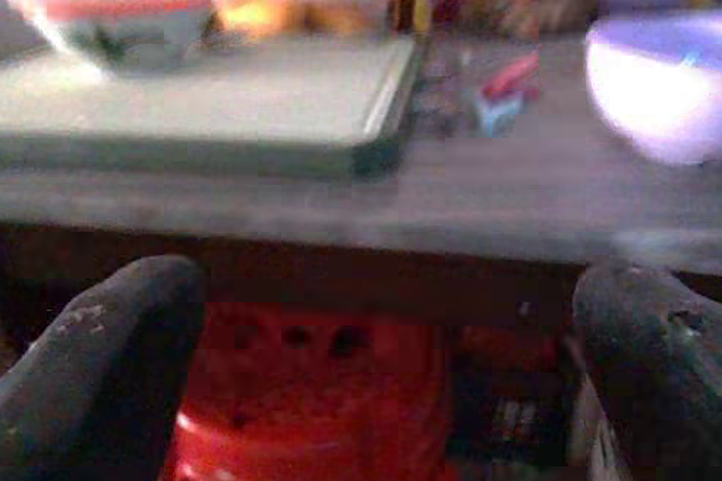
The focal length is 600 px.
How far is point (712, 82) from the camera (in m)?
0.29
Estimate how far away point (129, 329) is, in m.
0.07
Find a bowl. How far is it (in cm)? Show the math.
Position in the image: (119, 31)
Edges: (42, 32), (206, 30)
Size in pixels = √((206 − 42)² + (32 − 30)²) = 164 px
Real size ≈ 12.3 cm
Depth = focal length × real size ÷ size in pixels = 600 × 12.3 ÷ 164 = 45.0 cm
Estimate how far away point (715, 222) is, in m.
0.29
